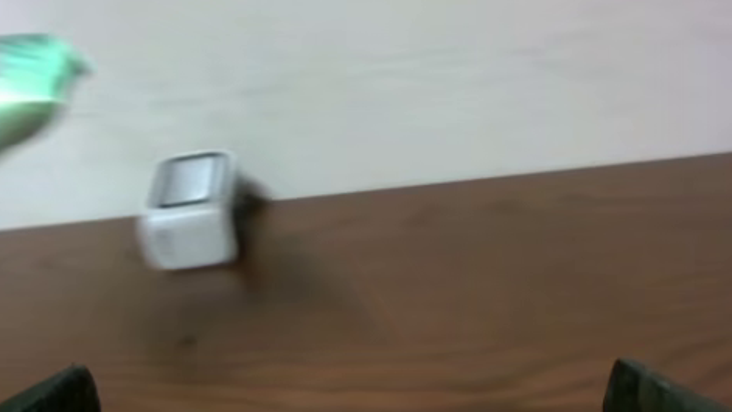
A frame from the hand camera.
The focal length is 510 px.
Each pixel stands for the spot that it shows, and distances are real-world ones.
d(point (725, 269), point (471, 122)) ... 28.3 cm
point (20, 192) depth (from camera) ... 65.8 cm
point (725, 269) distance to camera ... 40.0 cm
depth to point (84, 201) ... 65.8 cm
